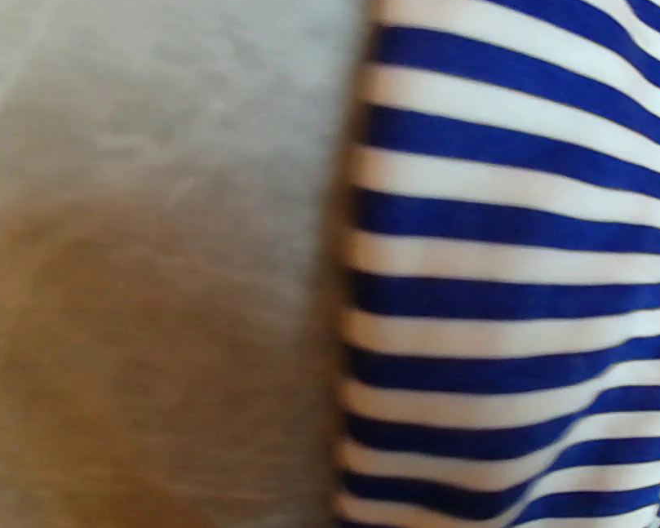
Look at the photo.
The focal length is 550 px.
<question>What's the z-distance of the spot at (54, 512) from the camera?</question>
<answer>63 mm</answer>
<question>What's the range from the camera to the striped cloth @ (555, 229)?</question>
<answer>66 mm</answer>
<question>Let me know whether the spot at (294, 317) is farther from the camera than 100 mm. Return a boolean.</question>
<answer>false</answer>
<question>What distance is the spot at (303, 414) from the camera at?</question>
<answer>72 mm</answer>
